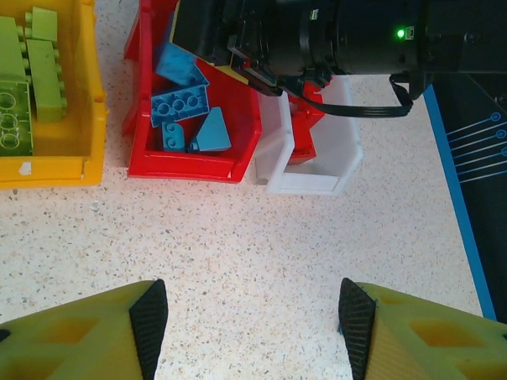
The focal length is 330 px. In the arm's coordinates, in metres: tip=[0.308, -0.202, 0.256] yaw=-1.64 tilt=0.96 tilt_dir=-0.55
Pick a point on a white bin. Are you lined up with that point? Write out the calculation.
White bin: pixel (342, 157)
Where the gripper would land, going straight down: (103, 293)
Error right in the image: about 0.257 m
Error up in the image: about 0.169 m
Image right, in the arm's axes = (cos(yaw), sin(yaw)) = (cos(-1.64), sin(-1.64)) = (-0.069, -0.998)
Image up, in the arm's axes = (-sin(yaw), cos(yaw)) = (0.998, -0.069)
Move = error right * image right + error up * image up = 0.257 * (-0.069, -0.998) + 0.169 * (0.998, -0.069) = (0.151, -0.268) m
Target = tip + move = (0.308, -0.202) + (0.151, -0.268) = (0.459, -0.470) m
Length of the move = sqrt(0.151^2 + (-0.268)^2) = 0.308 m
Lined up (within 0.02 m)? 0.308 >= 0.02, so no
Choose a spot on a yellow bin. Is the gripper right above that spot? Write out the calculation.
Yellow bin: pixel (91, 103)
Where the gripper would land, going straight down: (103, 293)
Error right in the image: about -0.042 m
Error up in the image: about 0.140 m
Image right, in the arm's axes = (cos(yaw), sin(yaw)) = (cos(-1.64), sin(-1.64)) = (-0.069, -0.998)
Image up, in the arm's axes = (-sin(yaw), cos(yaw)) = (0.998, -0.069)
Move = error right * image right + error up * image up = -0.042 * (-0.069, -0.998) + 0.140 * (0.998, -0.069) = (0.143, 0.032) m
Target = tip + move = (0.308, -0.202) + (0.143, 0.032) = (0.451, -0.170) m
Length of the move = sqrt(0.143^2 + 0.032^2) = 0.147 m
Lined up (within 0.02 m)? 0.147 >= 0.02, so no
